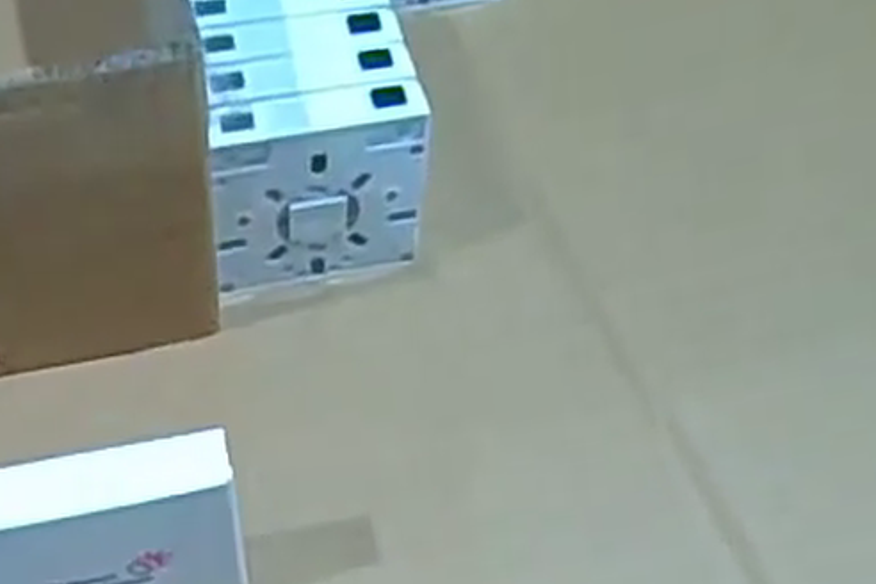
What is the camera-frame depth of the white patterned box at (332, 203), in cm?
52.6
